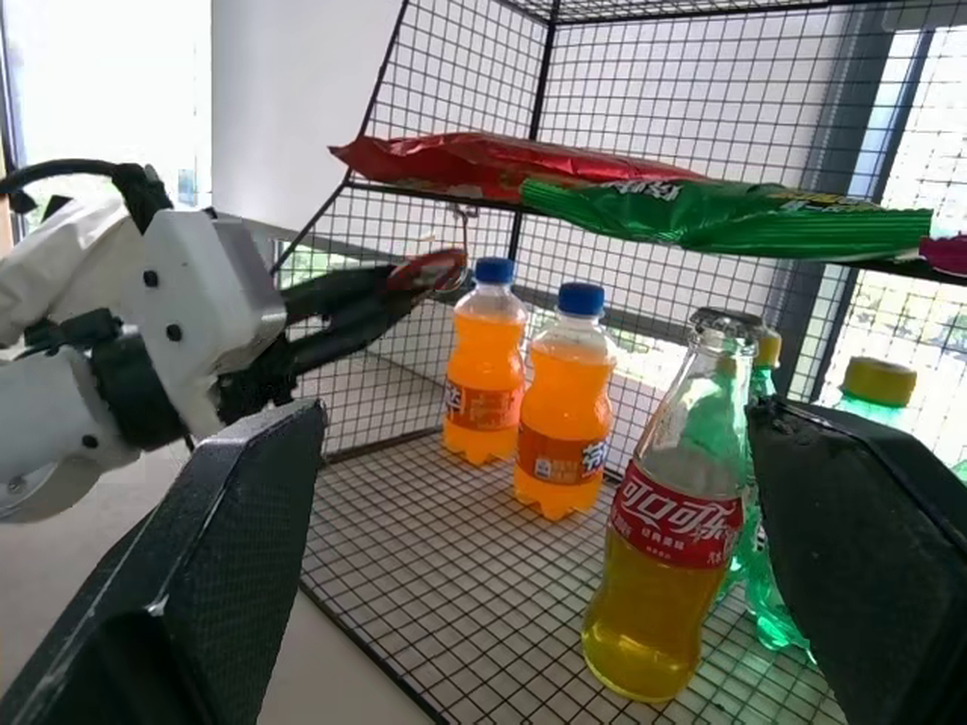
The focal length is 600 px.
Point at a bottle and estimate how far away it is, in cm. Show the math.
Pixel: (565, 411)
Endpoints: (554, 520), (581, 283)
Size in pixels = sqrt((581 - 554)**2 + (520 - 283)**2) = 239 px
True size ~ 16.8 cm
Distance from the camera = focal length * true size / size in pixels = 600 * 16.8 / 239 = 42.2 cm
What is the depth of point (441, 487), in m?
0.462
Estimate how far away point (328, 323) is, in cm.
25.1
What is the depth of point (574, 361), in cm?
38.9
